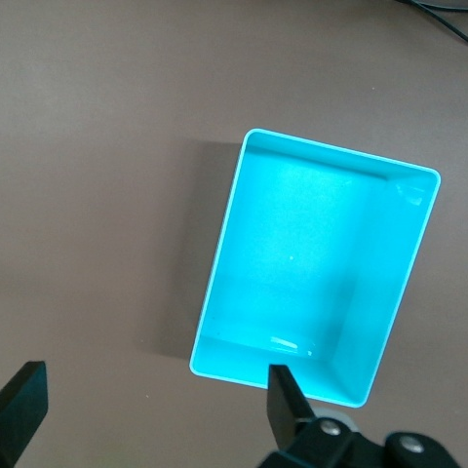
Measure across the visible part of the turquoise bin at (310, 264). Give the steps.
True span ≈ 25.0 cm
Edges: (218, 248), (403, 293)
Apparent span = √((403 - 218)² + (293 - 248)²) = 190 px
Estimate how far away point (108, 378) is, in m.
0.61
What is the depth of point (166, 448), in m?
0.63
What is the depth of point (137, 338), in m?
0.60
